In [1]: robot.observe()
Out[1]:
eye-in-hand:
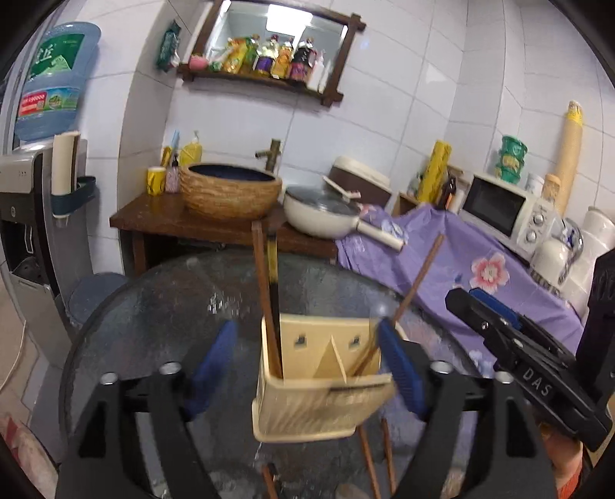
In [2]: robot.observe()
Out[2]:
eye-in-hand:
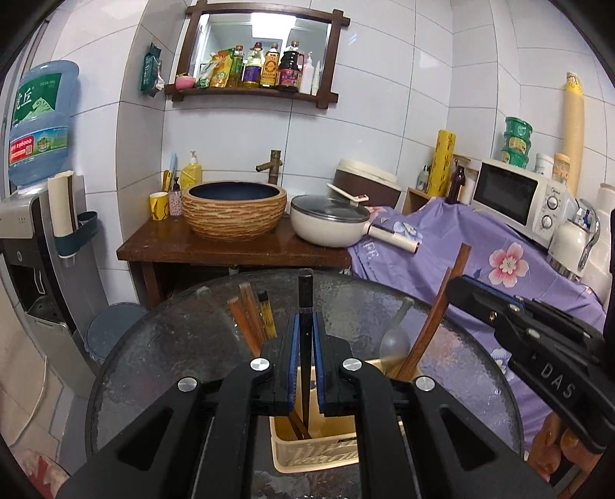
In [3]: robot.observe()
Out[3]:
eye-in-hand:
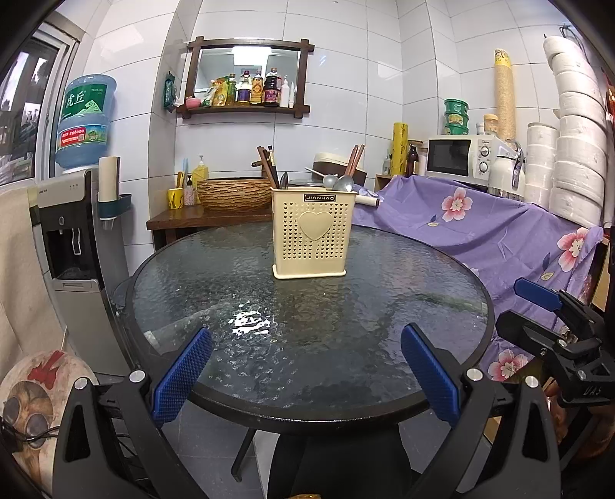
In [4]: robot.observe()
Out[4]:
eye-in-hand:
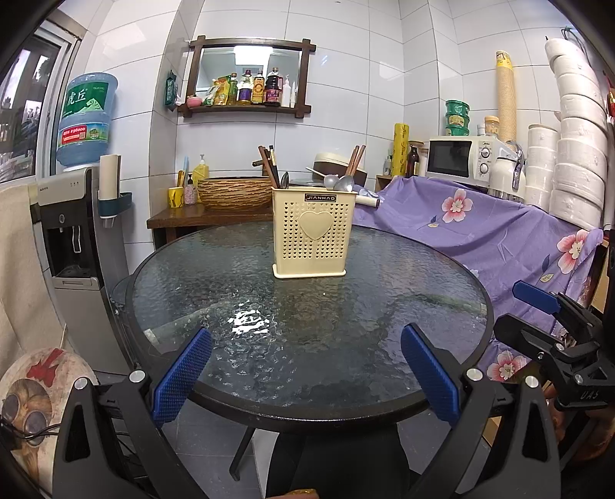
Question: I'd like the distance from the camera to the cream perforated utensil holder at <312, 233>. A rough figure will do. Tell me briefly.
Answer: Estimated at 394 mm.

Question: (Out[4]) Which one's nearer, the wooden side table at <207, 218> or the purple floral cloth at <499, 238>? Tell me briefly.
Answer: the purple floral cloth

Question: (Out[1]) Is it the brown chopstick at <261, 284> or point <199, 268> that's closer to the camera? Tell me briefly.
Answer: I'd say the brown chopstick at <261, 284>.

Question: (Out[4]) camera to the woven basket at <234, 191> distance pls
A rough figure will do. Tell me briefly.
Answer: Around 908 mm.

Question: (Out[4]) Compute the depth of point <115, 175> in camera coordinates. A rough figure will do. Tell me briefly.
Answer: 598 mm or so.

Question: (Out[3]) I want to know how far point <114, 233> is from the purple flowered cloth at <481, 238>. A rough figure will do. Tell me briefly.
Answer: Close to 1443 mm.

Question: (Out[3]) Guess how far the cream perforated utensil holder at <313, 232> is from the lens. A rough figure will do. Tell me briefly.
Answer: Roughly 394 mm from the viewpoint.

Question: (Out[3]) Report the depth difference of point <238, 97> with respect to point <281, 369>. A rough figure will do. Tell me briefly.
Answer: 813 mm, approximately.

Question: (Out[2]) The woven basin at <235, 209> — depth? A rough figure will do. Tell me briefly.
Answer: The depth is 652 mm.

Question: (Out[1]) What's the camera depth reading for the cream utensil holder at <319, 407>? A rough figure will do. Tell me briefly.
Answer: It's 176 mm away.

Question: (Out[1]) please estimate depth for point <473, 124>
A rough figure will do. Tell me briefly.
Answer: The camera is 890 mm from point <473, 124>.

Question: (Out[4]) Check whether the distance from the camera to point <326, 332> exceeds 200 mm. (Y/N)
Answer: Y

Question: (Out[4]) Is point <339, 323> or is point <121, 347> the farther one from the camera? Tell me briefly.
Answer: I'd go with point <121, 347>.

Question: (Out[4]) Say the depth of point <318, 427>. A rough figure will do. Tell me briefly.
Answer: Somewhere near 162 mm.

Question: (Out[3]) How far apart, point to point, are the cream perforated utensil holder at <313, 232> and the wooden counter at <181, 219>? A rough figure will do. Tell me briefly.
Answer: Around 712 mm.

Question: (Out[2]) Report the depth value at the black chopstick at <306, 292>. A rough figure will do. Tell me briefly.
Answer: It's about 125 mm away.

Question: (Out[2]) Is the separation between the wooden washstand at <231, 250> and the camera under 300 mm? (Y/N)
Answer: N

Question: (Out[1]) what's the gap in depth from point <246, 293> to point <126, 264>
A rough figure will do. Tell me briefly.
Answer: Point <126, 264> is 260 mm farther back.

